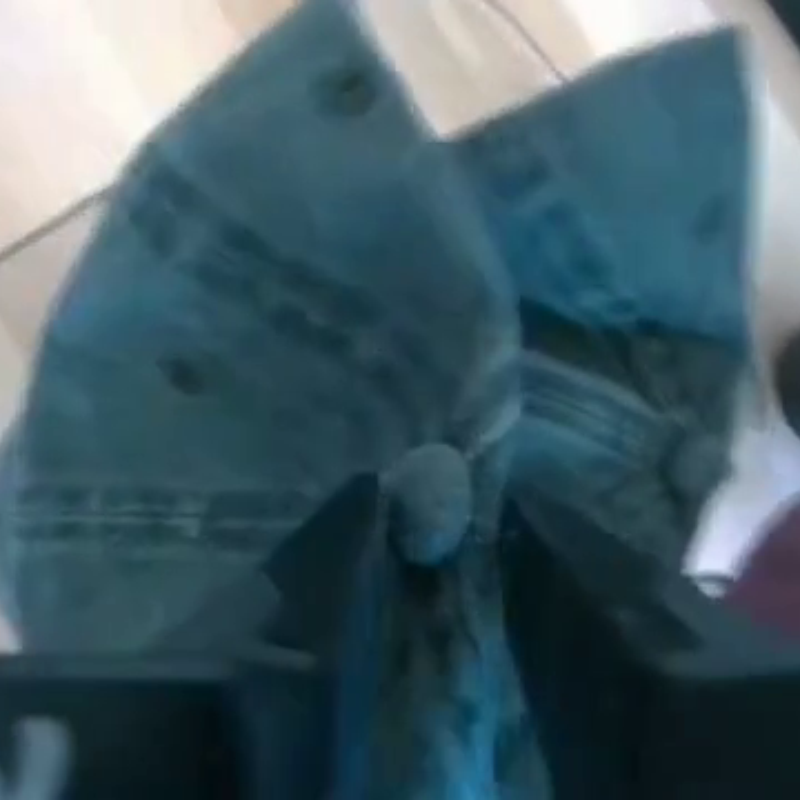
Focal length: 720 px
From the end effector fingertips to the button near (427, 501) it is 1.1 centimetres.
